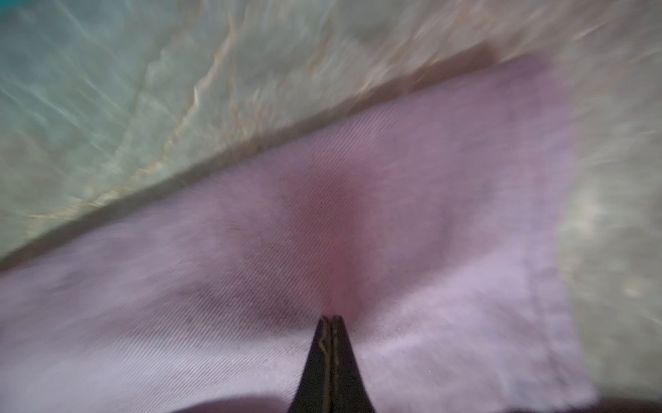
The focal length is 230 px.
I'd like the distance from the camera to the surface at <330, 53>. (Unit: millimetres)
Looks like 106 millimetres.
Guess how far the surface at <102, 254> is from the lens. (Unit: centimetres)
Around 10.5 centimetres.
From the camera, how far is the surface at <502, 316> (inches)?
4.2 inches from the camera.
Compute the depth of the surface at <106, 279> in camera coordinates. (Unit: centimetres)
That's 10.3 centimetres.
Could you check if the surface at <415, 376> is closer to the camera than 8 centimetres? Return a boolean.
False
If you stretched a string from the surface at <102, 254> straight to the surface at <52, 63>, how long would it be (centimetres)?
Somewhere around 8.6 centimetres.
